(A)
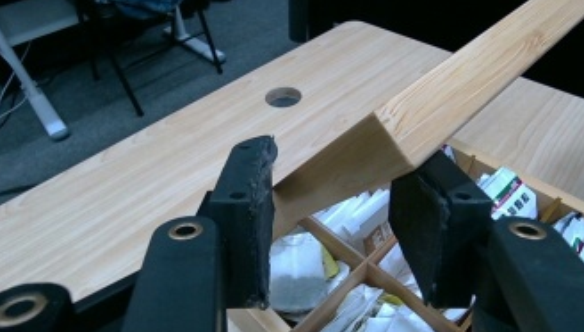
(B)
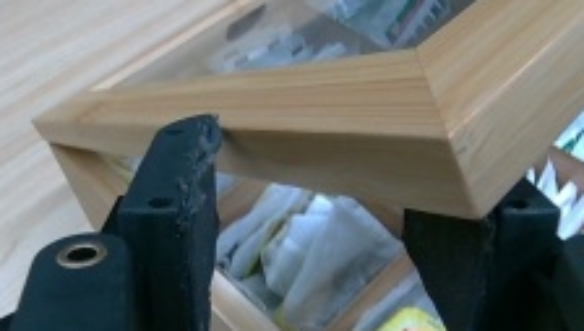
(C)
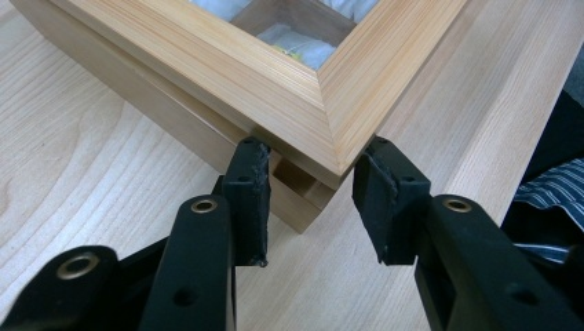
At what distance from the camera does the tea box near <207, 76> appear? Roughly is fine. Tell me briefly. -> 9 cm, roughly.
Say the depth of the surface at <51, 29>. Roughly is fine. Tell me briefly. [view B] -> About 42 cm from the camera.
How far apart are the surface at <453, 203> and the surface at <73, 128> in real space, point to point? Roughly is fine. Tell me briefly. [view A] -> About 185 cm apart.
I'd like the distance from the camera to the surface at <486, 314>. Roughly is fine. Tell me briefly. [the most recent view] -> Maybe 5 cm.
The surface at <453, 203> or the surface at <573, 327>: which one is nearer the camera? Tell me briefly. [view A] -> The surface at <573, 327> is nearer the lens.
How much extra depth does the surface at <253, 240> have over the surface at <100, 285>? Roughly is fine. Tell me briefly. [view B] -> Close to 16 cm.
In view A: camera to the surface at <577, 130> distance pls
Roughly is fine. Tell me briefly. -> Roughly 44 cm.
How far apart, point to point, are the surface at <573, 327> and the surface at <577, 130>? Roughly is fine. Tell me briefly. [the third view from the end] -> They're about 50 cm apart.
